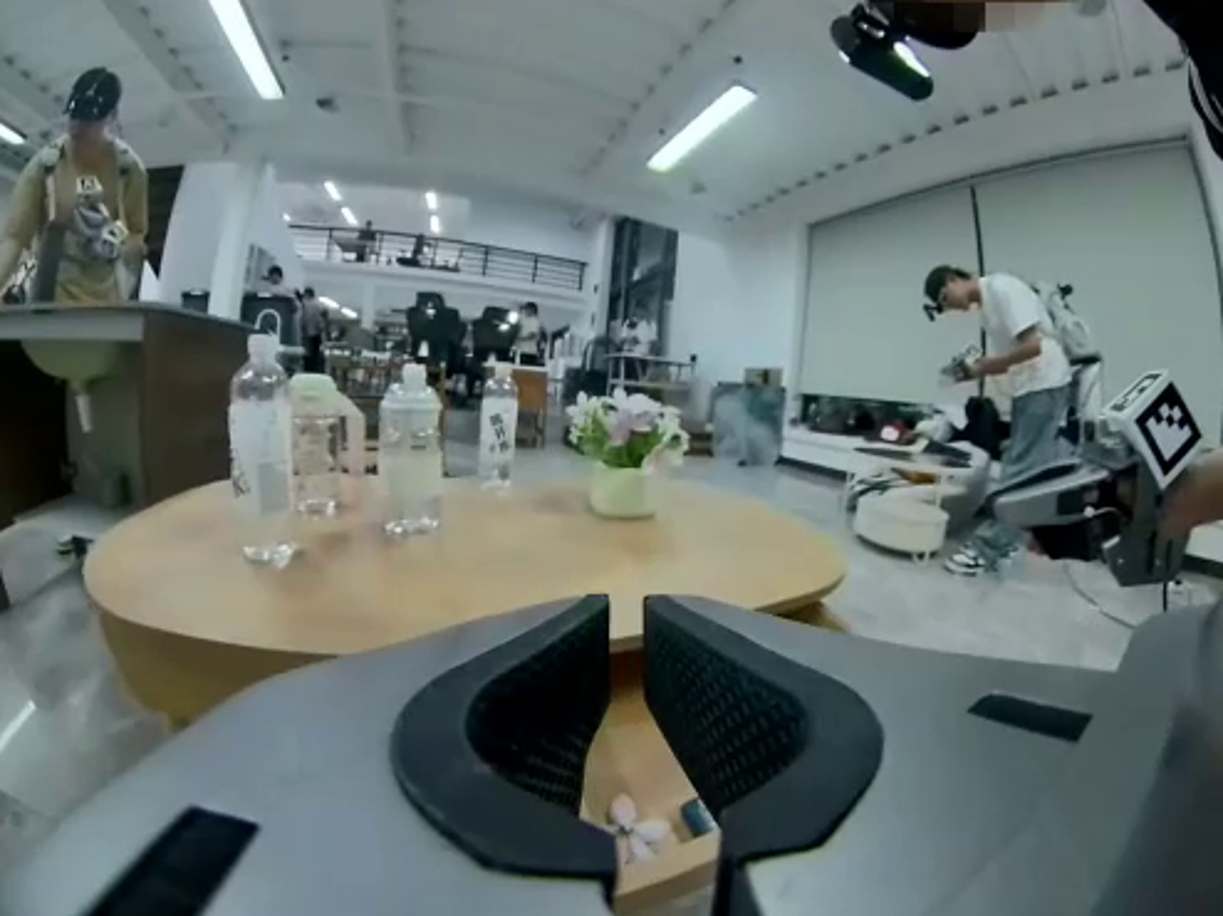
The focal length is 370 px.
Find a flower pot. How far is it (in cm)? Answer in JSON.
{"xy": [622, 493], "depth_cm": 54.0}
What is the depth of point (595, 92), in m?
2.343
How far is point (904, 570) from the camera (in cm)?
130.8
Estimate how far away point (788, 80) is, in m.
1.960
